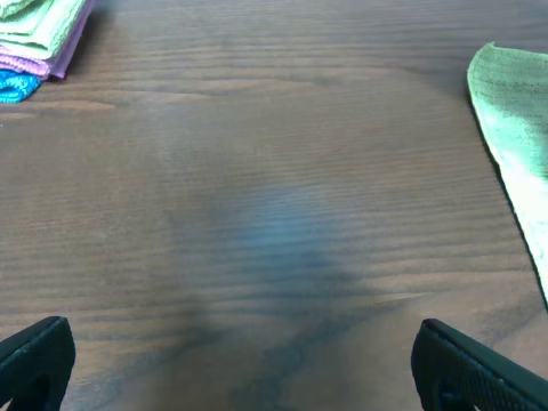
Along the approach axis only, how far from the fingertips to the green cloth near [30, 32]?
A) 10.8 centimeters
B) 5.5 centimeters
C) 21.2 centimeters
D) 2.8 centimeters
C
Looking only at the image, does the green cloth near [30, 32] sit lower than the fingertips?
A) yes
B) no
B
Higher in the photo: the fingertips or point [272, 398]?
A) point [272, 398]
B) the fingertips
B
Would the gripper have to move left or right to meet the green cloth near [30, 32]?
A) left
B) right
A
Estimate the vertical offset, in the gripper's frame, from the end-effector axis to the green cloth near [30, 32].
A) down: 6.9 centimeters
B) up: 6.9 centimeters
B
